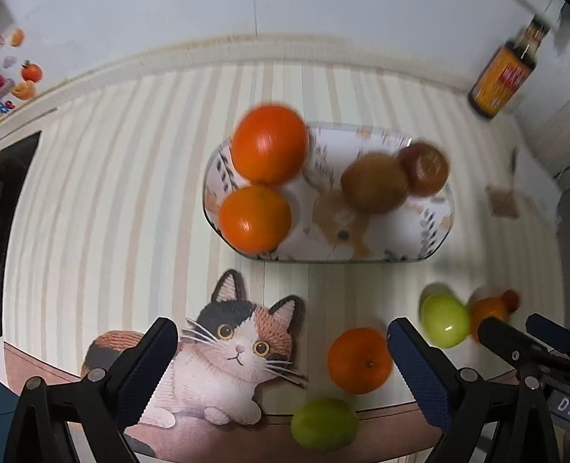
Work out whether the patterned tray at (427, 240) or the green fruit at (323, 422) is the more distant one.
The patterned tray
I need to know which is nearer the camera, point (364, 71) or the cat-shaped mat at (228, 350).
The cat-shaped mat at (228, 350)
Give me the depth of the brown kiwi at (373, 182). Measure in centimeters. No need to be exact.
22 cm
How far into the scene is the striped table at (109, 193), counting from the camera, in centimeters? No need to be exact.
28 cm
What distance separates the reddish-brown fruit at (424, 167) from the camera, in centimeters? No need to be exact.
23 cm
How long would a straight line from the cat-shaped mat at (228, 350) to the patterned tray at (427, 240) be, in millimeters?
235 mm
